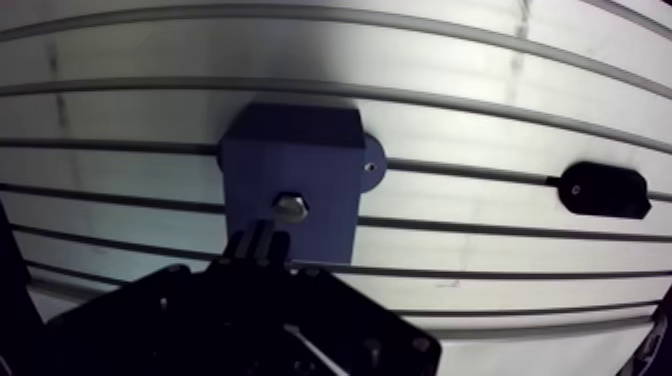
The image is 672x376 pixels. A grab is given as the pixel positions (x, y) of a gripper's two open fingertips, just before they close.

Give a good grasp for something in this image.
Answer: [[600, 218], [617, 158]]

